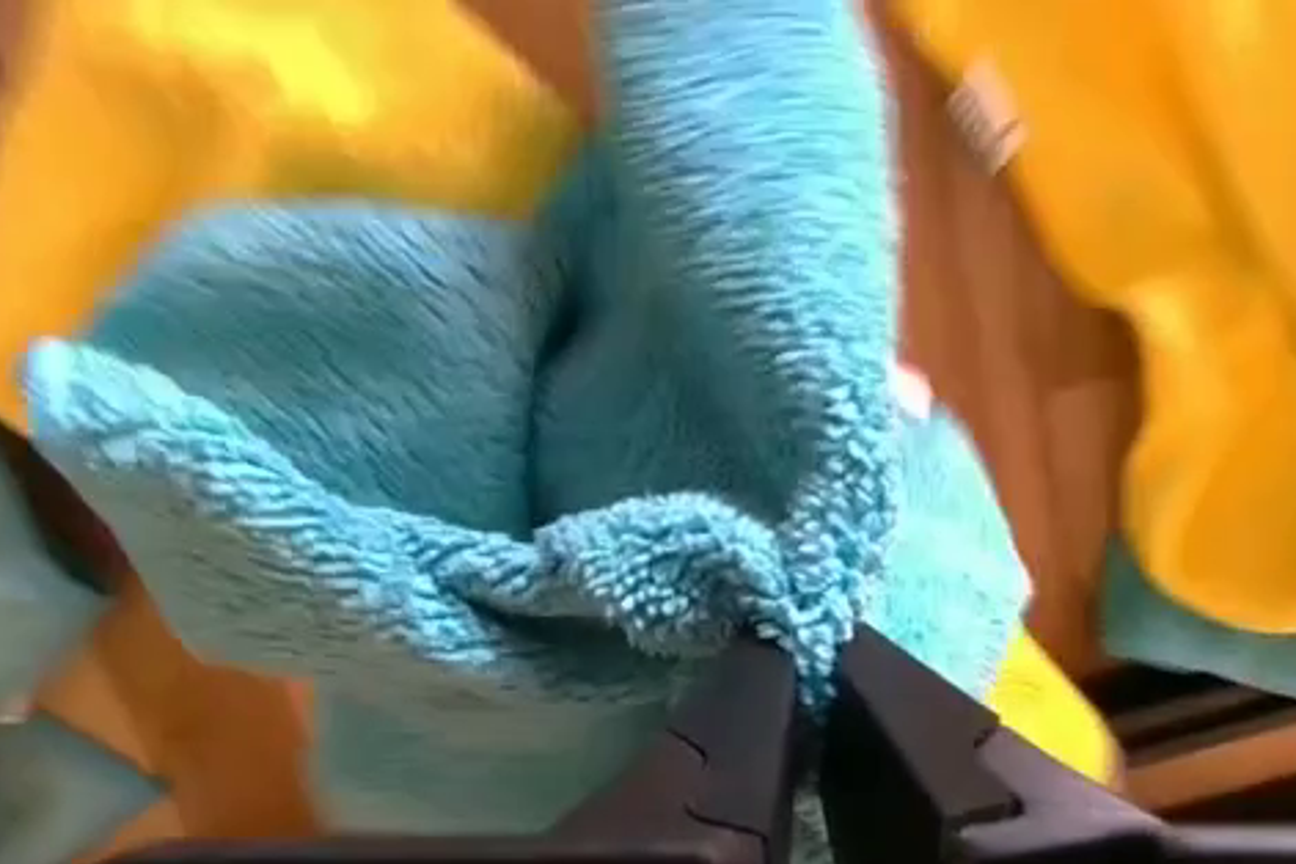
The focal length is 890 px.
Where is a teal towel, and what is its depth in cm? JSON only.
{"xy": [480, 455], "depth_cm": 15.8}
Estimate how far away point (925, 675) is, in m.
0.09
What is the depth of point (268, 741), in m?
0.25
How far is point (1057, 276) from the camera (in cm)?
23.1
